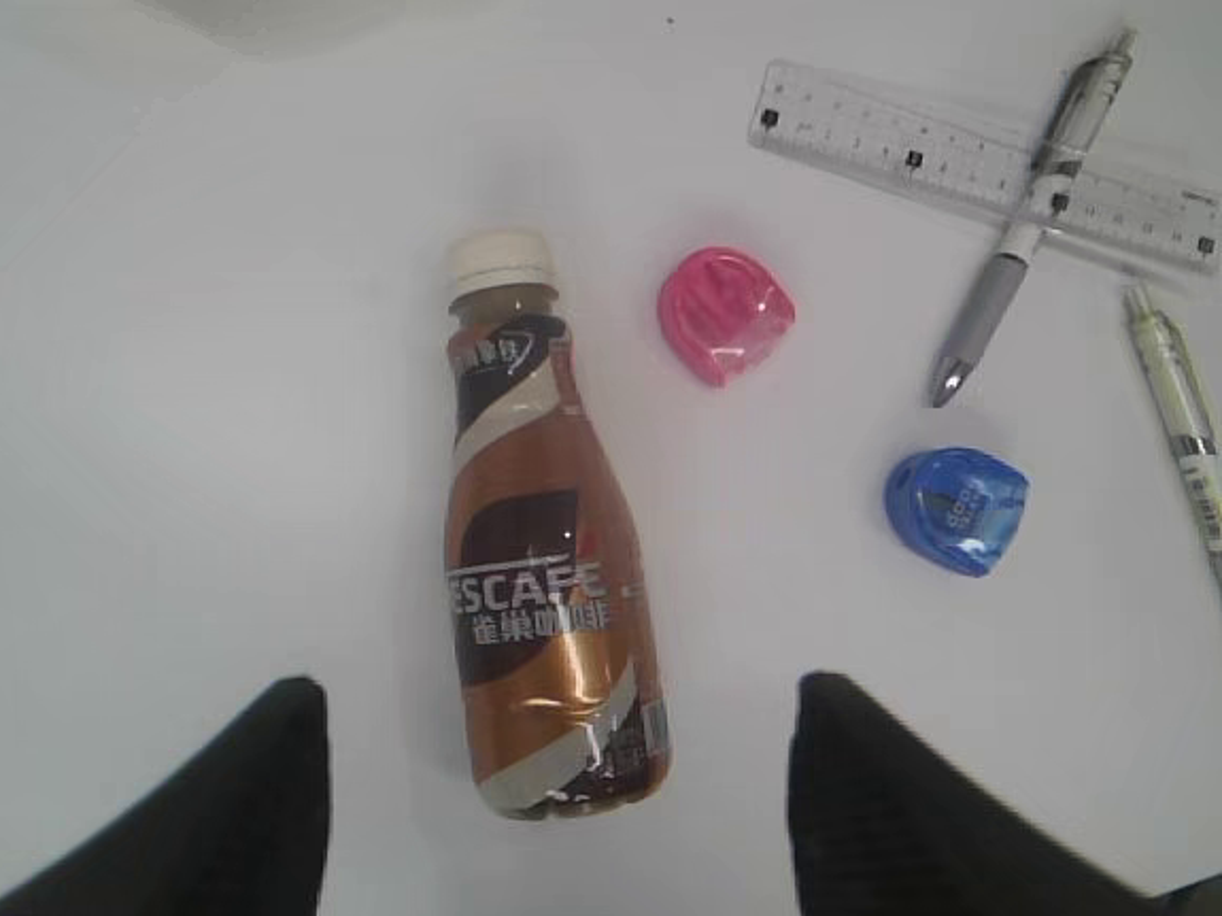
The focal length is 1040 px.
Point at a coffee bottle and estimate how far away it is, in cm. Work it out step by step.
Location: (542, 617)
Opposite edges: (498, 233), (578, 814)
Size in the image = √((578 - 498)² + (814 - 233)²) = 586 px
Physical size ≈ 16.3 cm
Distance from the camera = focal length · physical size / size in the image = 1040 · 16.3 / 586 = 28.9 cm
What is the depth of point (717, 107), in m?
0.352
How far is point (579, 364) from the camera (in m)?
0.342
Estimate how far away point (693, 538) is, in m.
0.342
